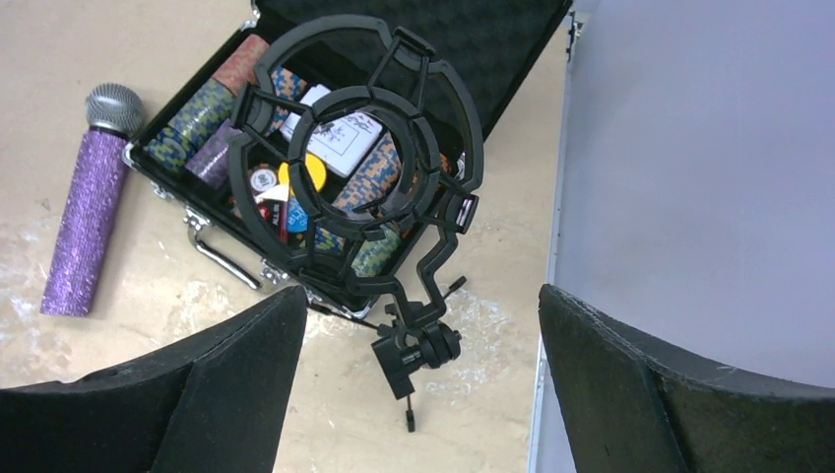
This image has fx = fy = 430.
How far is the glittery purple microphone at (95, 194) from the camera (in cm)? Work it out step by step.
Real size ~ 23.4 cm
Edge pixels: (69, 315), (119, 85)
Apparent size = sqrt((119 - 69)**2 + (315 - 85)**2) = 235 px
Depth = focal length * real size / apparent size = 430 * 23.4 / 235 = 42.8 cm
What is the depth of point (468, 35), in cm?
38.7
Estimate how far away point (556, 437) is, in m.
0.443
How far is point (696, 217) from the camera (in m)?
0.317
